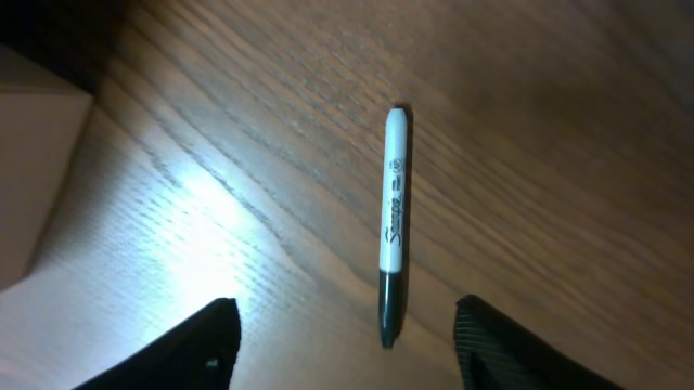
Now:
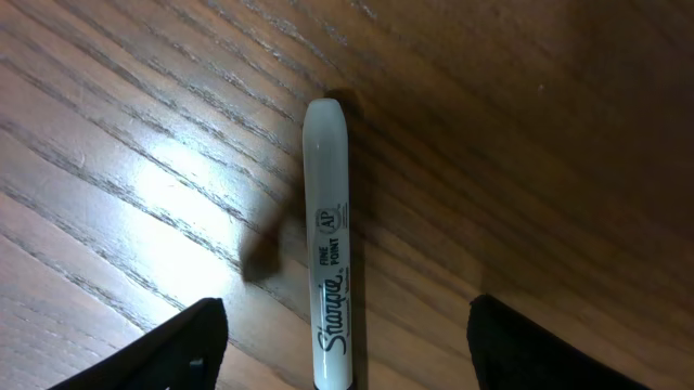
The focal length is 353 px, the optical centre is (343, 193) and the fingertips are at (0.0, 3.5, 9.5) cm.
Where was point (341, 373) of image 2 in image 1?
[396, 258]
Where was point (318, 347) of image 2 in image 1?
[384, 240]
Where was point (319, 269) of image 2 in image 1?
[390, 192]
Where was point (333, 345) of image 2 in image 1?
[394, 239]
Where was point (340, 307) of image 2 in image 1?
[399, 215]
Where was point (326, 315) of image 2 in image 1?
[391, 220]
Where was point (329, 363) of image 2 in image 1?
[391, 250]
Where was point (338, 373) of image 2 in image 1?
[395, 258]
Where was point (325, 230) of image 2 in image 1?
[395, 170]
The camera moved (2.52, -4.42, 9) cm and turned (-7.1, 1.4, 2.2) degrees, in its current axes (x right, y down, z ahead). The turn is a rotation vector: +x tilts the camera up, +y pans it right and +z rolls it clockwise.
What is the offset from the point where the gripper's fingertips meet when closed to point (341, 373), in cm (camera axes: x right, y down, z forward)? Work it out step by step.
Match in image 1: (396, 258)
Lens distortion: small
With the camera's turn undone = (396, 258) rotated by (7.1, -1.4, -2.2) degrees = (388, 212)
Shift in y = 212 - 373 = -161 px
Pixels from centre = 212 - 193 = 19 px
Depth = (focal length * move down - pixels from centre * move ahead) / shift = (353 * (-4.42) - 19 * 9) / (-161) = (-1560.26 - 171) / (-161) = -1731.26 / (-161) = 10.8 cm
Right of the camera = (x - centre x) * depth / focal length = (341 - 343) * 10.8 / 353 = -0.1 cm
Down from the camera = (y - centre y) * depth / focal length = (373 - 193) * 10.8 / 353 = 5.5 cm
From the fingertips = (right, down, depth) - fingertips = (-0.1, 5.5, 10.8) - (0.0, 3.5, 9.5) = (-0.1, 2.0, 1.3) cm
Between the fingers? no
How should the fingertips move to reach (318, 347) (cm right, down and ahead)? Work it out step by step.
Match in image 1: (384, 240)
Lens distortion: small
With the camera's turn undone = (384, 240) rotated by (7.1, -1.4, -2.2) degrees = (376, 195)
Shift in y = 195 - 347 = -152 px
Pixels from centre = 195 - 193 = 2 px
Depth = (focal length * move down - pixels from centre * move ahead) / shift = (353 * (-4.42) - 2 * 9) / (-152) = (-1560.26 - 18) / (-152) = -1578.26 / (-152) = 10.4 cm
Right of the camera = (x - centre x) * depth / focal length = (318 - 343) * 10.4 / 353 = -0.7 cm
Down from the camera = (y - centre y) * depth / focal length = (347 - 193) * 10.4 / 353 = 4.5 cm
From the fingertips = (right, down, depth) - fingertips = (-0.7, 4.5, 10.4) - (0.0, 3.5, 9.5) = (-0.7, 1.0, 0.9) cm
Between the fingers? maybe
